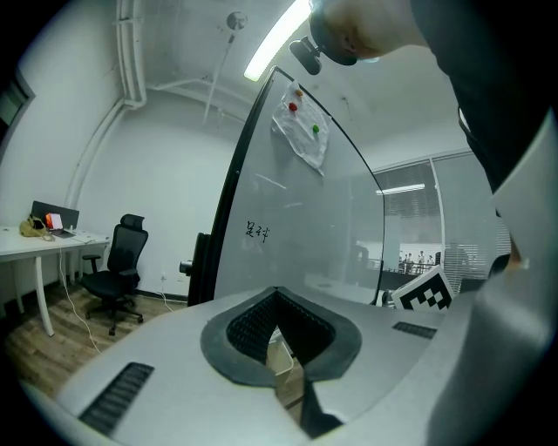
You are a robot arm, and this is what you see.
Of pixel (328,138) and pixel (187,126), the more remote from the camera is pixel (187,126).
From pixel (373,202) to pixel (361,114) it is 2.39 metres.
The distance from the camera to pixel (193,245) is 1.76 metres.
The scene depth at pixel (187,157) is 1.70 metres.
In the real scene, pixel (187,126) and pixel (187,157) are separated by 0.59 metres, point to point.
Of pixel (373,202) and pixel (391,189), the one nearer the lens is pixel (373,202).
